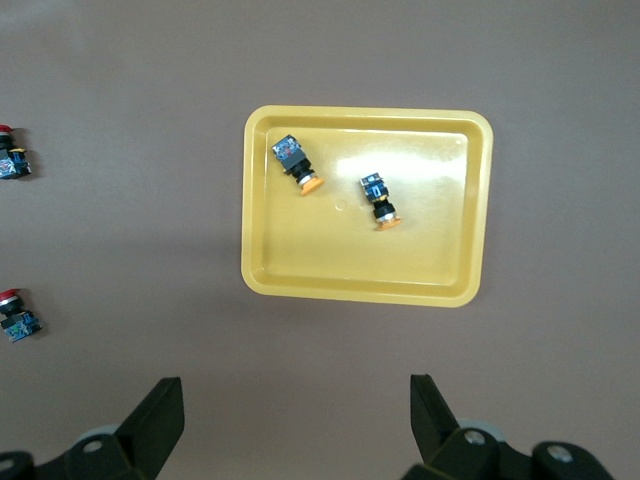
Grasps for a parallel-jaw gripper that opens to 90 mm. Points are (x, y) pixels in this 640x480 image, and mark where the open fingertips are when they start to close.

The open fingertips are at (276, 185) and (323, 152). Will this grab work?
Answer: Yes

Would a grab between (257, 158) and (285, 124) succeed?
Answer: No

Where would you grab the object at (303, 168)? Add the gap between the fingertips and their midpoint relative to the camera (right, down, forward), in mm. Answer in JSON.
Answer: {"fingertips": [[281, 178], [315, 155]], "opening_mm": 58, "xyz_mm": [-34, -105, 548]}

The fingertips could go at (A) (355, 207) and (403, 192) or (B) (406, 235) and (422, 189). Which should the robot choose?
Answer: A

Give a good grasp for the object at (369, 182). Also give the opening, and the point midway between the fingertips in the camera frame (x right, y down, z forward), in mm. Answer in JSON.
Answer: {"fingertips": [[363, 208], [396, 194]], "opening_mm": 50, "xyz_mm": [80, -56, 541]}

